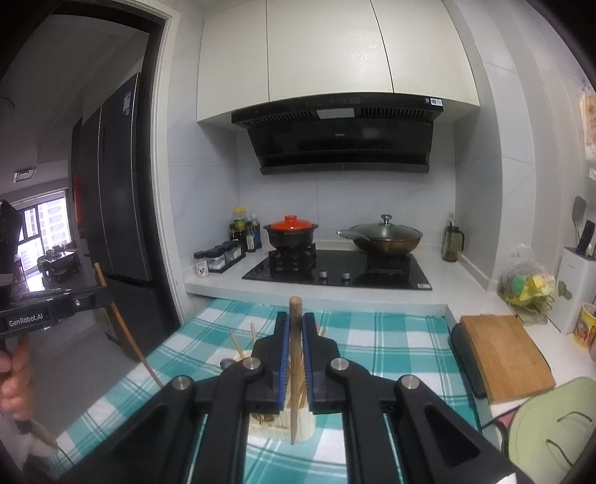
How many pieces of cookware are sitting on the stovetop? There are two pieces of cookware on the stovetop.
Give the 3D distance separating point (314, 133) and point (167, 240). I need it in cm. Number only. 77.0
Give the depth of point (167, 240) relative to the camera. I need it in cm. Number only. 78.8
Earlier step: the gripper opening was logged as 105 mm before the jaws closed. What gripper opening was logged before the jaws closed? The logged gripper opening was 105 mm.
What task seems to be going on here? A gripper seems to be picking up or placing a wooden stick among other sticks on the table.
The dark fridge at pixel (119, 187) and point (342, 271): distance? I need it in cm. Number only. 109.4
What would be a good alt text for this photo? A kitchen with white cabinets, a black range hood and a teal and white checked cloth in front.
